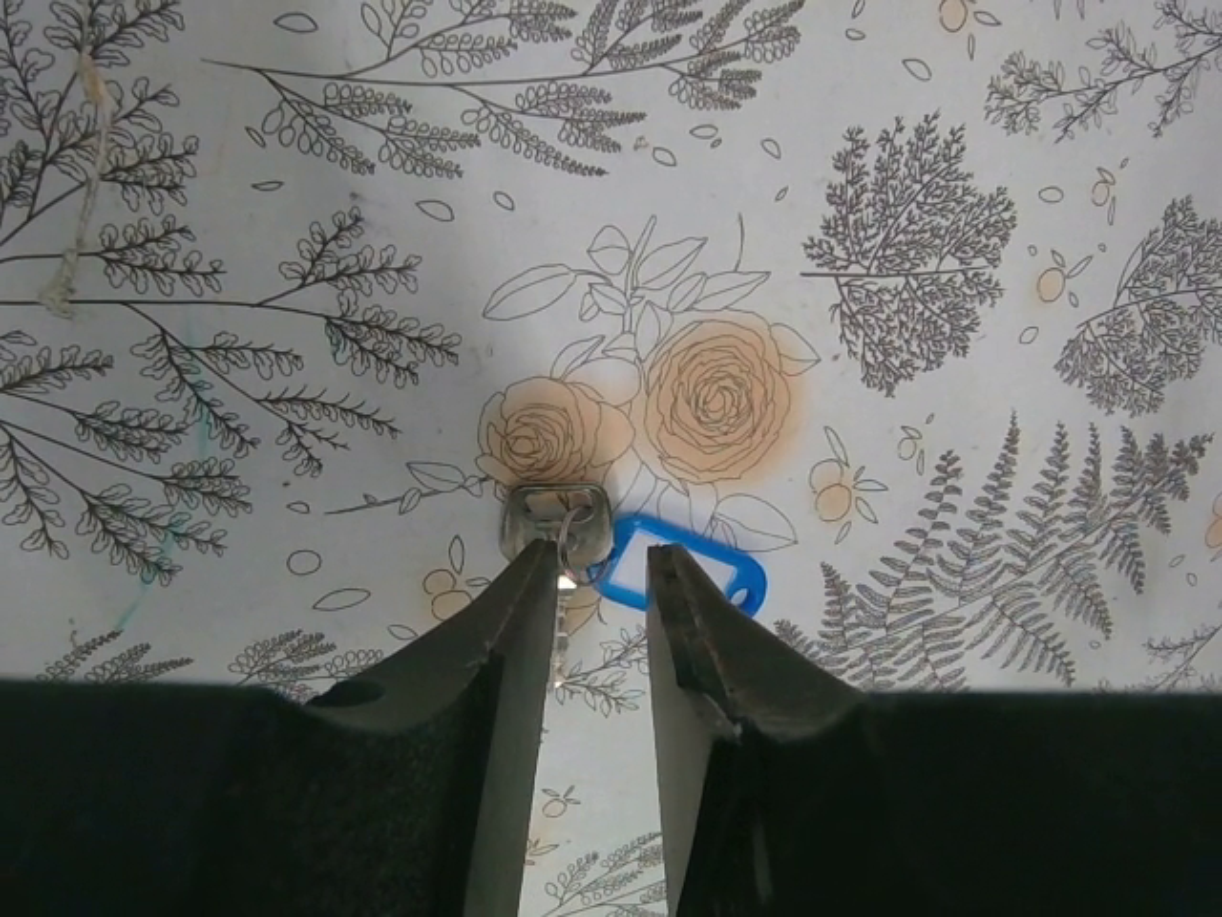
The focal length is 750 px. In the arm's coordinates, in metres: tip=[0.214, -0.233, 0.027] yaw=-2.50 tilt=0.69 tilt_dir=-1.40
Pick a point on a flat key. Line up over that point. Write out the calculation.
Flat key: pixel (541, 518)
Spot straight below the gripper: (570, 532)
Offset right in the image: about -0.007 m
Offset up in the image: about 0.004 m
Image right, in the arm's axes = (cos(yaw), sin(yaw)) = (cos(-2.50), sin(-2.50)) = (-0.801, -0.598)
Image up, in the arm's axes = (-sin(yaw), cos(yaw)) = (0.598, -0.801)
Move = offset right * image right + offset up * image up = -0.007 * (-0.801, -0.598) + 0.004 * (0.598, -0.801) = (0.008, 0.001) m
Goal = tip + move = (0.214, -0.233) + (0.008, 0.001) = (0.222, -0.232) m
Length of the move = sqrt(0.008^2 + 0.001^2) = 0.008 m
Lined up before the move (within 0.02 m)? 0.008 < 0.02, so yes
